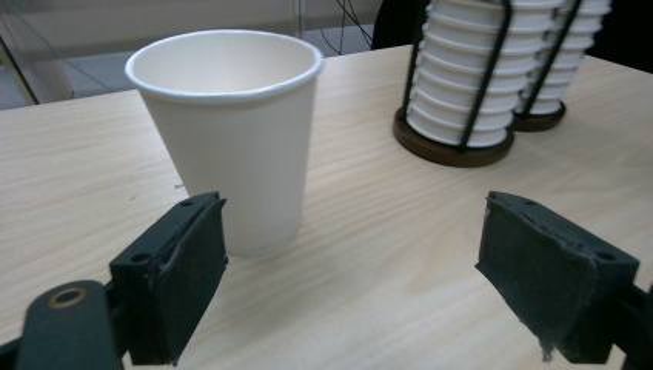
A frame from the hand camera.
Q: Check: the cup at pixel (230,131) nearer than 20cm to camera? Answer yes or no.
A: Yes
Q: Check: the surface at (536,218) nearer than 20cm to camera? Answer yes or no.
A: Yes
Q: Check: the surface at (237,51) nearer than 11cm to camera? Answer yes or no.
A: No
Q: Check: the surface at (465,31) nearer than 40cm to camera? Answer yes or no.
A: Yes
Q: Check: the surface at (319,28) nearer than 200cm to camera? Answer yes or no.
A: Yes
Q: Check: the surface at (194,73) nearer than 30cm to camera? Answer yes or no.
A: Yes
